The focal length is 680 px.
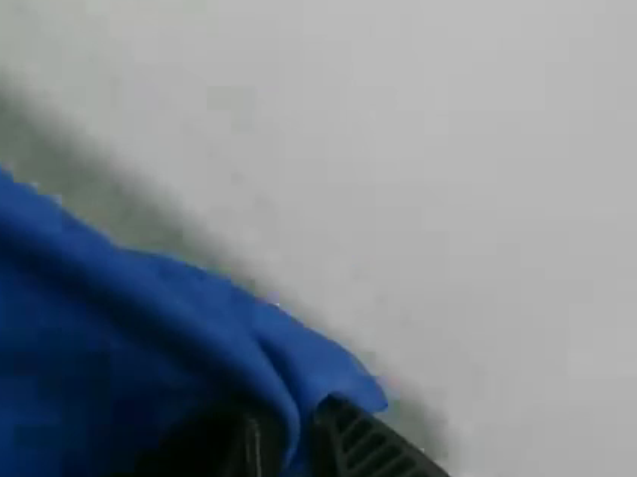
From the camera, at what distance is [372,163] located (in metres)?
0.527

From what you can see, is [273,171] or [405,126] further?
[273,171]

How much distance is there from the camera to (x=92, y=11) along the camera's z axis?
476mm

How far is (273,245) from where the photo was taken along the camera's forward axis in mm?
593

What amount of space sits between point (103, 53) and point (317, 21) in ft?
0.497

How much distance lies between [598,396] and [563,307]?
0.082 meters

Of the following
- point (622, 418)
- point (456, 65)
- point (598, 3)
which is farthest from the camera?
point (622, 418)

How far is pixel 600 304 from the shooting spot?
516 mm

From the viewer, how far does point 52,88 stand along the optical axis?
0.487 metres

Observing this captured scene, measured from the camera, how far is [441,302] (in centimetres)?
57.9

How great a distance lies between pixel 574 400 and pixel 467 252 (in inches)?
6.17

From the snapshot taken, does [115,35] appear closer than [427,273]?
Yes

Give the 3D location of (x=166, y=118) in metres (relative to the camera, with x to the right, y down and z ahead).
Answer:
(-0.114, -0.090, 0.523)

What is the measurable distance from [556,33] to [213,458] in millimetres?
394

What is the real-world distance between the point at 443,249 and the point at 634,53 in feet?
0.657

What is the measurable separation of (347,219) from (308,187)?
4.2 centimetres

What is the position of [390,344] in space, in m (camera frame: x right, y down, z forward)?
(0.066, 0.099, 0.623)

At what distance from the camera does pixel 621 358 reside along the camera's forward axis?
21.00 inches

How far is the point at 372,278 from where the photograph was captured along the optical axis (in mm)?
593

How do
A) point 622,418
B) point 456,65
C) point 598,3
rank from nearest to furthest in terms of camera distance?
point 598,3 < point 456,65 < point 622,418

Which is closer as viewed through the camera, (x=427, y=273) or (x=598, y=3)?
(x=598, y=3)

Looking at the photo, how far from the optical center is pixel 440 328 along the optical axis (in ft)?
1.960

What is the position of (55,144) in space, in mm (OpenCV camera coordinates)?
(-180, -64, 478)
